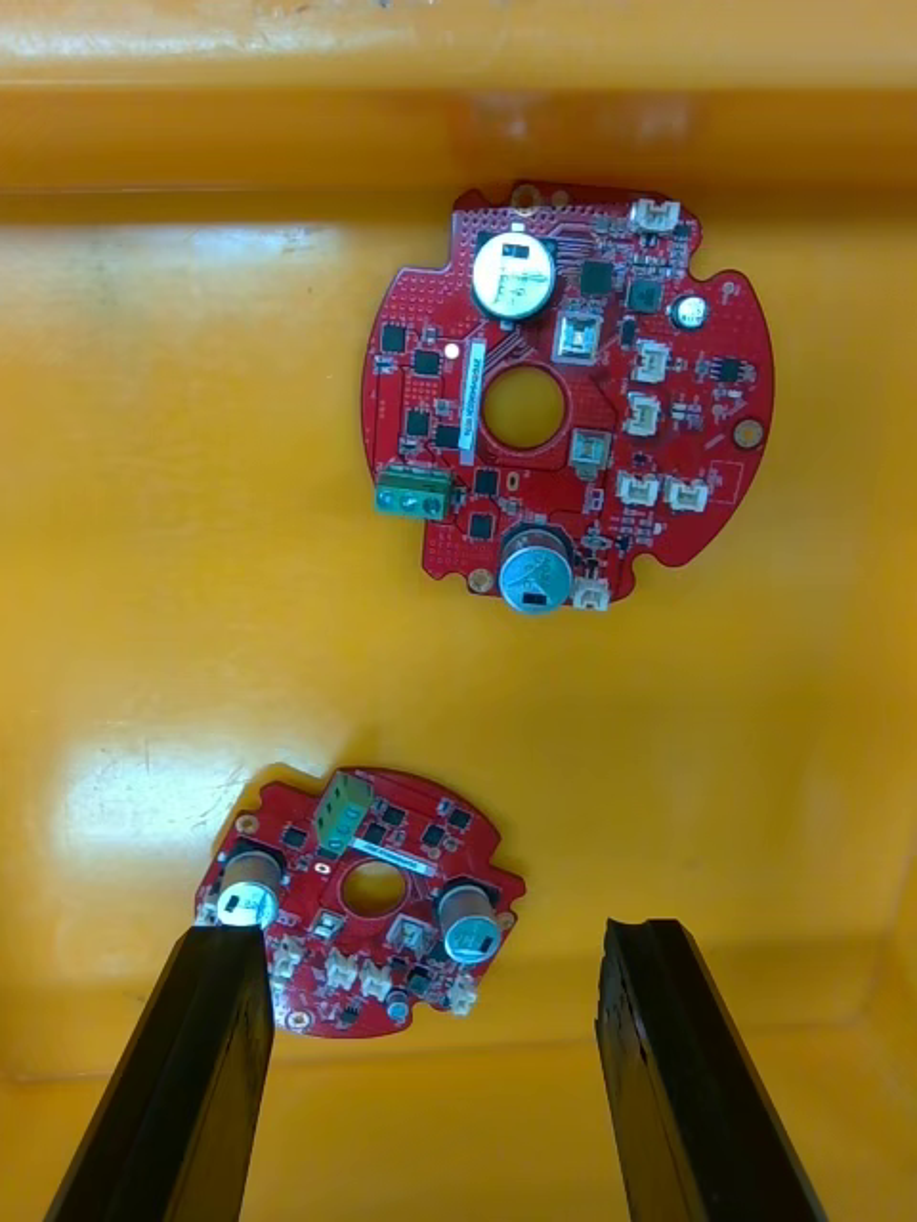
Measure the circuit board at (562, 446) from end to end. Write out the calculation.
Actual size ≈ 8.8 cm
Edge pixels: (547, 609), (587, 187)
Size in the image = sqrt((587 - 547)^2 + (609 - 187)^2) = 424 px
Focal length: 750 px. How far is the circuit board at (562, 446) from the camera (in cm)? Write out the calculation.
Distance = focal length * actual size / size in the image = 750 * 8.8 / 424 = 15.6 cm
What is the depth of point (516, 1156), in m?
0.235
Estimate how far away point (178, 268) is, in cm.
16.2
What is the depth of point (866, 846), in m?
0.236
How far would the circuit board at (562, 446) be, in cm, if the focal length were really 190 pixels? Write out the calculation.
Distance = focal length * actual size / size in the image = 190 * 8.8 / 424 = 3.9 cm
